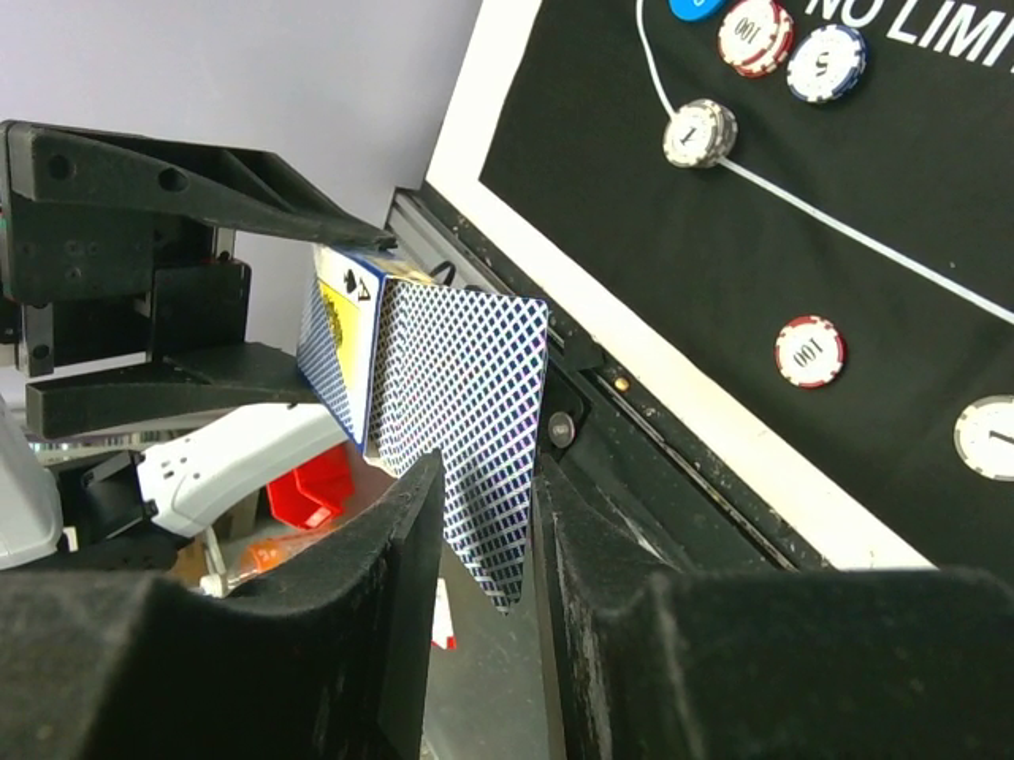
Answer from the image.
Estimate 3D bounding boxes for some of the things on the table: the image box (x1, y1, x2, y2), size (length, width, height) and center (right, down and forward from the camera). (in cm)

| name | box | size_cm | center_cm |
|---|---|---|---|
| white poker chip | [662, 98, 738, 168] | [4.2, 3.8, 2.5] | [13.0, -16.0, 40.6] |

